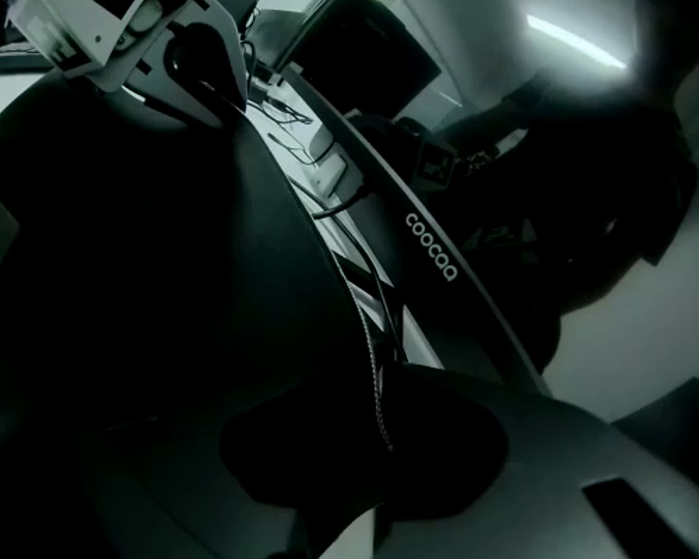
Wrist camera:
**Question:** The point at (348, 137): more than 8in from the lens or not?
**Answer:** No.

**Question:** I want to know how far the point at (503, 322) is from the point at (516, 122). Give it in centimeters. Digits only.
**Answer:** 10.2

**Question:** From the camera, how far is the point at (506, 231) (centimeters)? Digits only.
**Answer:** 8.2

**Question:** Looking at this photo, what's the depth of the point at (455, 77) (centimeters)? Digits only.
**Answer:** 8.4

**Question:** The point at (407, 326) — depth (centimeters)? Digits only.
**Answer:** 22.2

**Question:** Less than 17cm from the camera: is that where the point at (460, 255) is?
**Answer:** Yes.

